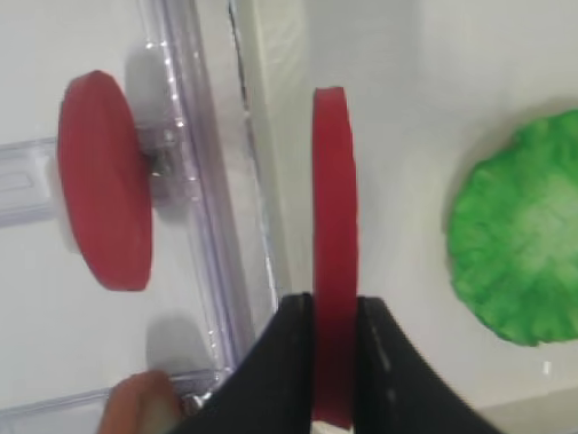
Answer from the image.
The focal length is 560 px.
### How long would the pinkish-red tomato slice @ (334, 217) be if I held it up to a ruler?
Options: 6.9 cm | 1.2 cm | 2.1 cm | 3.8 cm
6.9 cm

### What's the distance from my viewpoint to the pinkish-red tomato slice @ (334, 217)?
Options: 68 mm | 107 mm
107 mm

